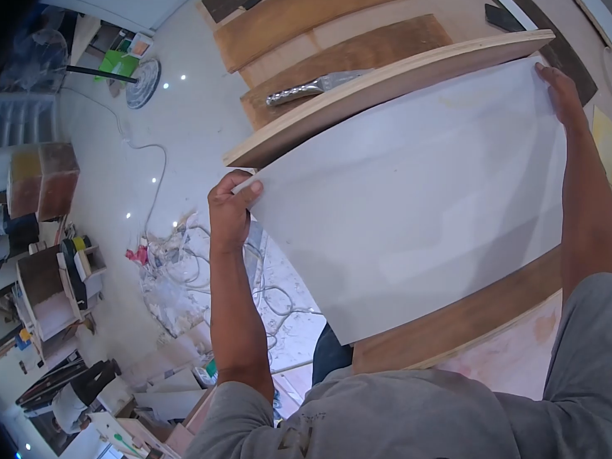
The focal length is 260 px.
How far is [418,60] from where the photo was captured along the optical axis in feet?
0.835

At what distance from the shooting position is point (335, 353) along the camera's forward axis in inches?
24.29

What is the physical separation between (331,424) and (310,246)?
315 mm

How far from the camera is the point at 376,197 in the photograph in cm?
43.1

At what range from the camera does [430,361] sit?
32.8 centimetres

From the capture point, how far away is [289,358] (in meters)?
1.511

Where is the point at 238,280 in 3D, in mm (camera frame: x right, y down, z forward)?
(-110, 80, 393)

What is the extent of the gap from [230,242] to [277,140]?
6.58 inches

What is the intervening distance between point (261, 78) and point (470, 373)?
858 millimetres

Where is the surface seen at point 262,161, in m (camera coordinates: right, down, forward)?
(-0.067, -0.103, 0.374)

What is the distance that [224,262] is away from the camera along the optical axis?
15.06 inches

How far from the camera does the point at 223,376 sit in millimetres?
353

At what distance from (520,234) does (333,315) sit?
42.4cm

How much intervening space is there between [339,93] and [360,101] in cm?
6.3

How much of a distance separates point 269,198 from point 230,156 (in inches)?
4.20

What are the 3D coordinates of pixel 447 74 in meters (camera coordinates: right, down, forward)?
(0.219, -0.263, 0.315)

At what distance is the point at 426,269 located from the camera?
439mm

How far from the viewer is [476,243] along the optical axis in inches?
15.95
